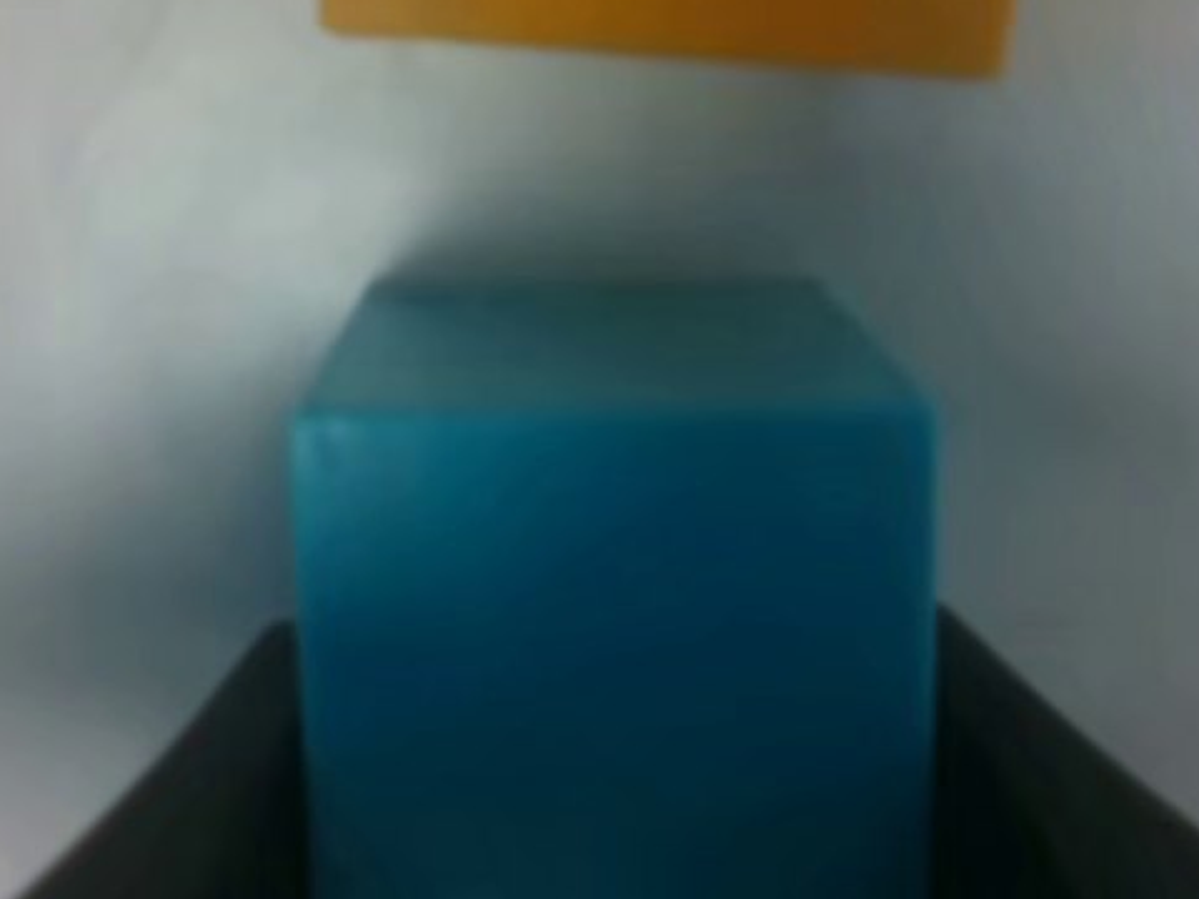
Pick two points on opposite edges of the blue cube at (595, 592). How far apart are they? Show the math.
Actual span ≈ 4.0 cm
Endpoints: (296, 592), (934, 592)
Span in pixels = 934 - 296 = 638 px
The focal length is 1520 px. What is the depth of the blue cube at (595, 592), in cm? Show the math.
Distance from the camera = focal length * actual span / span in pixels = 1520 * 4.0 / 638 = 9.5 cm
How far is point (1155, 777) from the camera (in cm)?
10.0
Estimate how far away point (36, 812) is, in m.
0.093
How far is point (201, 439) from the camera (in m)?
0.124
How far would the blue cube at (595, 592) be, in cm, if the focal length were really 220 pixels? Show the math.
Distance from the camera = focal length * actual span / span in pixels = 220 * 4.0 / 638 = 1.4 cm
